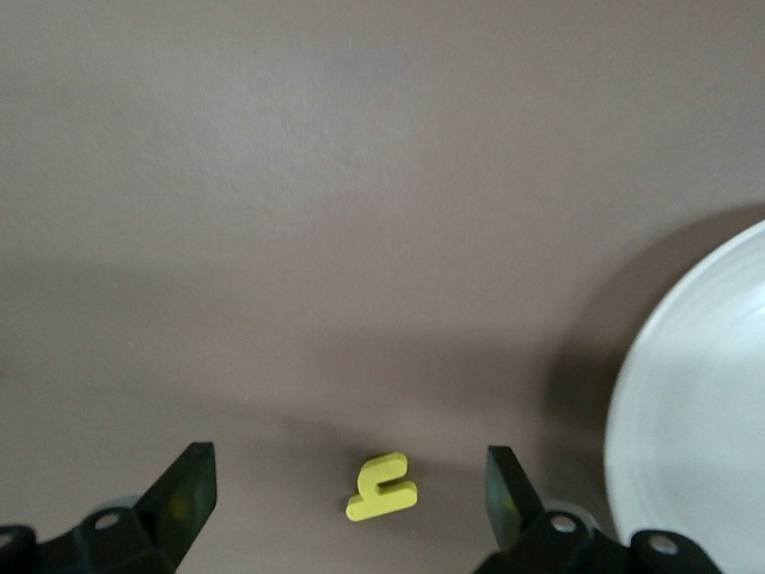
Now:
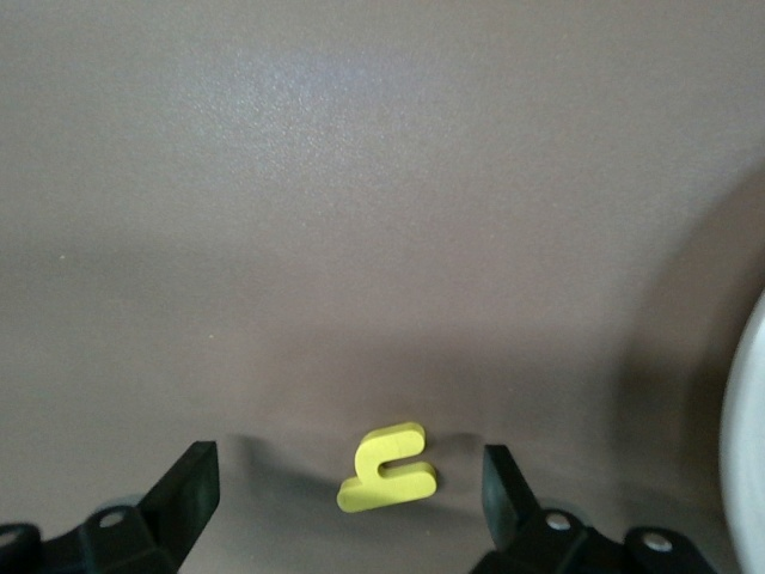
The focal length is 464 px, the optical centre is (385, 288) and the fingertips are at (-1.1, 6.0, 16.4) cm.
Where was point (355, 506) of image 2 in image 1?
[360, 516]
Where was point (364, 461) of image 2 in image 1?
[364, 483]
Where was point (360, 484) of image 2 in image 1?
[362, 500]
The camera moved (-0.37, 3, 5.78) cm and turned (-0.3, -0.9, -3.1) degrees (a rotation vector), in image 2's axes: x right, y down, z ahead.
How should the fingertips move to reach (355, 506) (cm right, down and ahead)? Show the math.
Match in image 1: (360, 516)
Lens distortion: small
Without the rotation = (360, 516) rotated by (0.3, 0.9, 3.1) degrees = (355, 511)
Parallax in y = 511 − 506 = 5 px, too small to triangulate
Depth by eye ≈ 15.2 cm
Right of the camera = (x − centre x) × depth ÷ focal length = (355 − 385) × 15.2 ÷ 464 = -1.0 cm
Down from the camera = (y − centre y) × depth ÷ focal length = (506 − 288) × 15.2 ÷ 464 = 7.1 cm
From the fingertips = (right, down, depth) − fingertips = (-1.0, 7.1, 15.2) − (-1.1, 6.0, 16.4) = (0.1, 1.1, -1.2) cm
If I closed now, would that point be between the fingertips? maybe
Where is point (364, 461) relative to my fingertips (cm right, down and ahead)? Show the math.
Match in image 1: (364, 483)
Lens distortion: small
Without the rotation = (364, 483) rotated by (0.3, 0.9, 3.1) degrees = (361, 479)
Parallax in y = 479 − 461 = 18 px
Pixels from centre = 479 − 288 = 191 px
Depth = (focal length × move down − pixels from centre × move ahead) ÷ parallax = (464 × 3 − 191 × 5.78) ÷ 18 = (1392 − 1103.98) ÷ 18 = 288.02 ÷ 18 = 16.0 cm
Right of the camera = (x − centre x) × depth ÷ focal length = (364 − 385) × 16.0 ÷ 464 = -0.7 cm
Down from the camera = (y − centre y) × depth ÷ focal length = (461 − 288) × 16.0 ÷ 464 = 6.0 cm
From the fingertips = (right, down, depth) − fingertips = (-0.7, 6.0, 16.0) − (-1.1, 6.0, 16.4) = (0.4, 0.0, -0.4) cm
If I closed now, would that point be between the fingertips? yes
